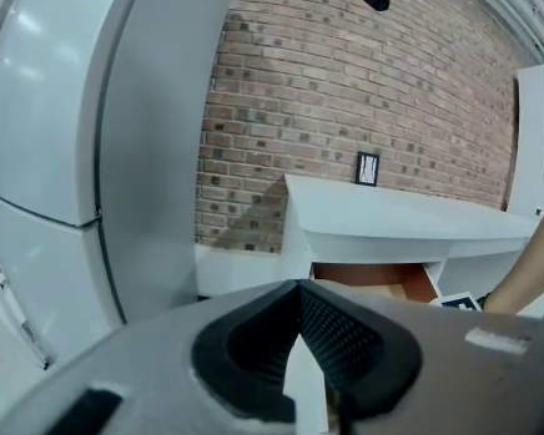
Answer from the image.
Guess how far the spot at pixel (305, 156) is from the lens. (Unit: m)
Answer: 0.775 metres
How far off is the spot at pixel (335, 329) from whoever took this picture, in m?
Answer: 0.075 metres
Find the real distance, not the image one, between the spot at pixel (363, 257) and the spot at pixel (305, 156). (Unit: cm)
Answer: 58.2 centimetres
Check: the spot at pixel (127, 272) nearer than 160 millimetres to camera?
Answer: No
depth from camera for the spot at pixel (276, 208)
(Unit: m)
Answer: 0.853 metres
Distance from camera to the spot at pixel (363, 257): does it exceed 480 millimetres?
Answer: No
